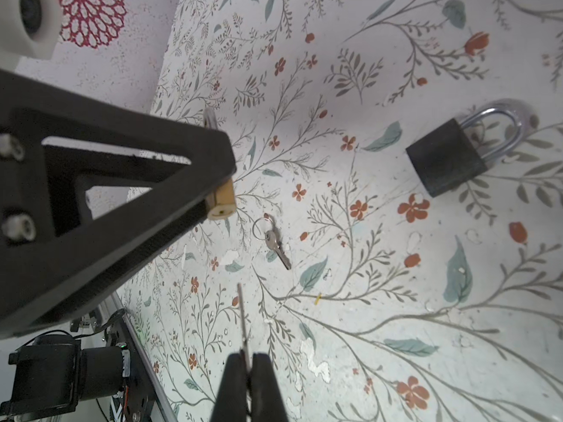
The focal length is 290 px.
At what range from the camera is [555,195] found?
0.473 feet

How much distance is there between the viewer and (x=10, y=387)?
0.289 metres

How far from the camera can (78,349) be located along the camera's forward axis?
36.0 centimetres

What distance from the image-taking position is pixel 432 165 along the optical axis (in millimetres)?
170

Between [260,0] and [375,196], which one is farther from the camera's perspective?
[260,0]

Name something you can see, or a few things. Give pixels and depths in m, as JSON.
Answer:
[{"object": "thin metal key", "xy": [241, 312], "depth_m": 0.262}]

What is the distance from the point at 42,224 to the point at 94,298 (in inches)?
1.38

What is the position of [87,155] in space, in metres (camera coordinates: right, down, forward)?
(-0.072, -0.019, 0.099)

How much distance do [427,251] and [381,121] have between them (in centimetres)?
8.8

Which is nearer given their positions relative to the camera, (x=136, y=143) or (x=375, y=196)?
(x=136, y=143)

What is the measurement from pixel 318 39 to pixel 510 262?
0.719ft

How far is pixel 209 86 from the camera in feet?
1.325

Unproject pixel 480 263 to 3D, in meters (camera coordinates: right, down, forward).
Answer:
(0.099, 0.025, 0.158)

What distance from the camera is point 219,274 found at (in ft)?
1.006

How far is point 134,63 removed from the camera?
1.994 feet

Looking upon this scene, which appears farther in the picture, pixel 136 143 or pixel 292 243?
pixel 292 243

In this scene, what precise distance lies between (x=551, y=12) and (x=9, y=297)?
24.4 centimetres

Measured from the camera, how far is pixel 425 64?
0.195 metres
